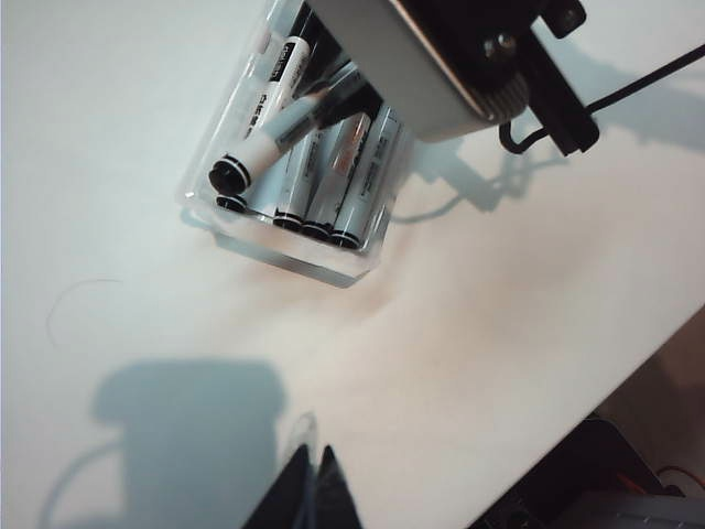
Compare the depth of the held marker near (271, 138) and the spot at (173, 212); which is closer to the camera? Answer: The held marker near (271, 138) sits closer.
How far is the box near (331, 265) from me, looking through this camera? Answer: Roughly 243 mm from the viewpoint.
How far apart are the spot at (230, 119) and the held marker near (271, 138) in real space, point to point? Answer: It comes to 88 mm.
What depth does the camera see the spot at (469, 464) at? Answer: Looks like 247 mm.
Depth estimate for the spot at (582, 319), please. Answer: The camera is 275 mm from the spot at (582, 319).
Checking: how far is the spot at (46, 29) from the box near (331, 265)? Answer: My estimate is 223 mm.
Please report the distance between the lens and the spot at (523, 190). Answer: That's 294 mm.
In this picture, how far from the camera is the spot at (46, 29)? Answer: Roughly 291 mm.
